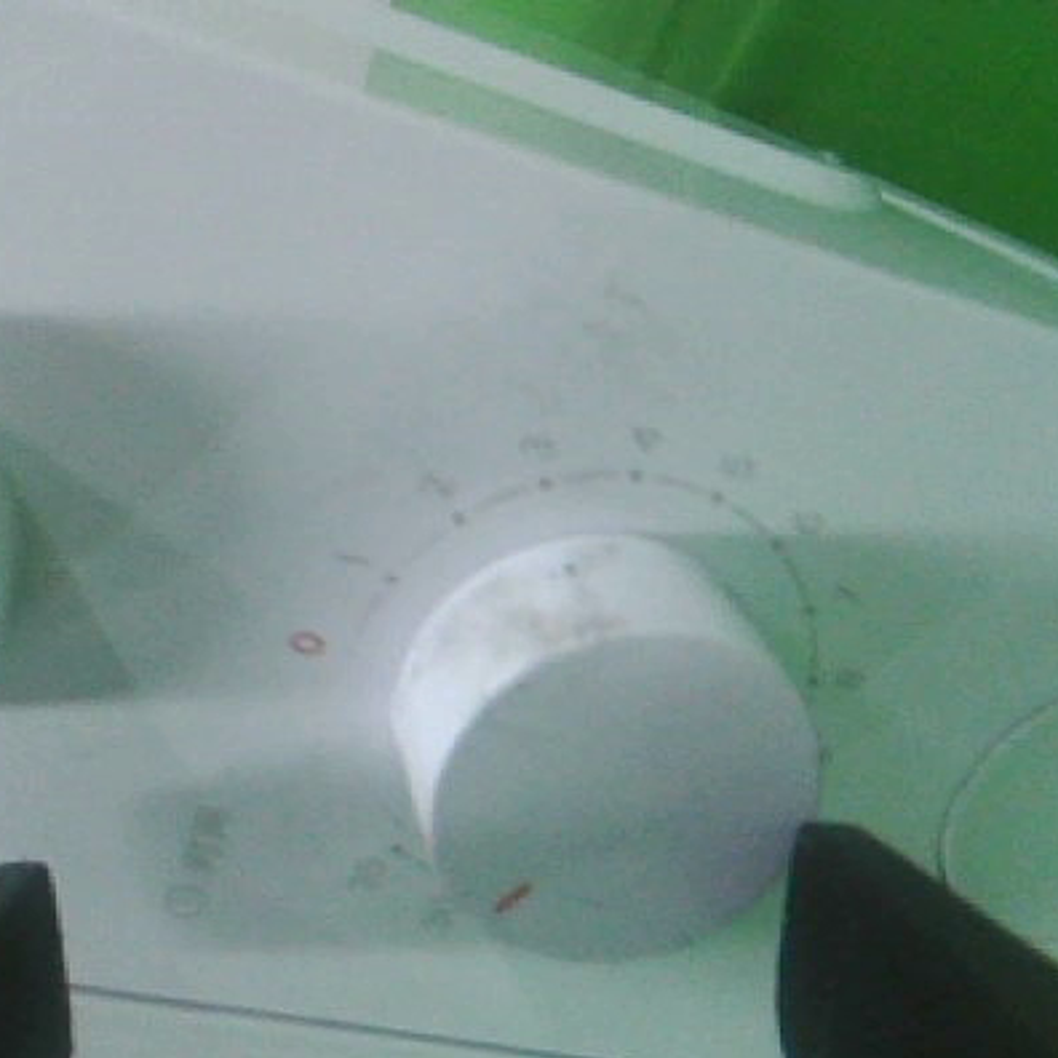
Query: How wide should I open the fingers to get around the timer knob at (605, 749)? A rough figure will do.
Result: 3 cm.
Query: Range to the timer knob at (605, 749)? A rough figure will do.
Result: 11 cm.
